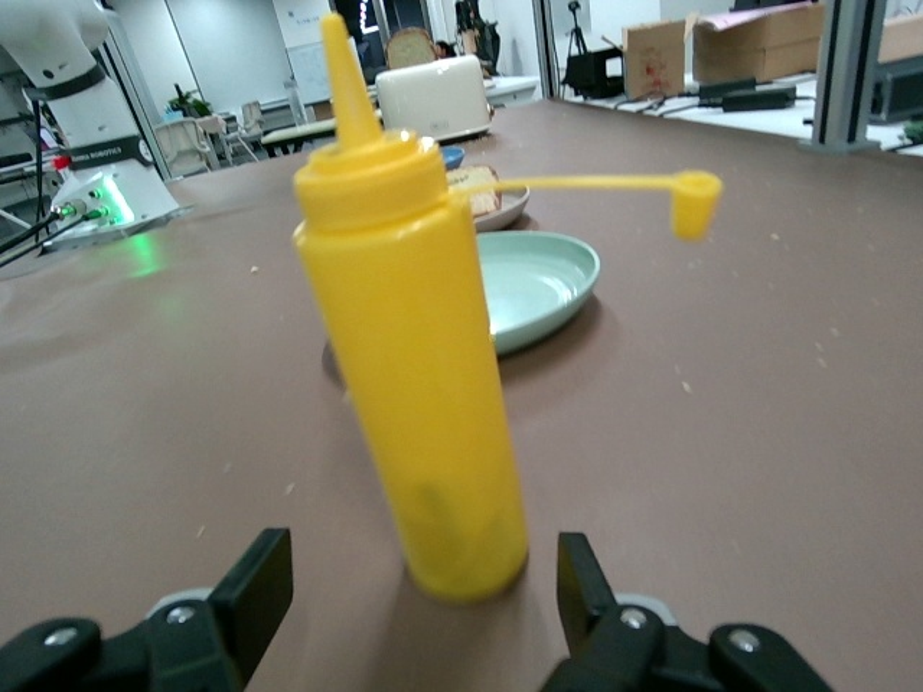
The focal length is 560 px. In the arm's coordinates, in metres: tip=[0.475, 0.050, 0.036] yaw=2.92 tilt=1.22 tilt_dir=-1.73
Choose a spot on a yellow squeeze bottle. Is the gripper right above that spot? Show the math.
Yellow squeeze bottle: pixel (410, 375)
Going straight down, the gripper lands at: (456, 638)
Gap right in the image ≈ 0.008 m (as if seen from straight overhead; perspective puts the point's pixel left of the landing spot)
Gap up in the image ≈ 0.007 m
Image right, in the arm's axes = (cos(yaw), sin(yaw)) = (cos(2.92), sin(2.92)) = (-0.976, 0.220)
Image up, in the arm's axes = (-sin(yaw), cos(yaw)) = (-0.220, -0.976)
Move = gap right × image right + gap up × image up = 0.008 × (-0.976, 0.220) + 0.007 × (-0.220, -0.976) = (-0.009, -0.005) m
Goal = tip + move = (0.475, 0.050) + (-0.009, -0.005) = (0.466, 0.045) m
Length of the move = √((-0.009)² + (-0.005)²) = 0.010 m
Lined up (within 0.02 m)? 0.010 < 0.02, so yes
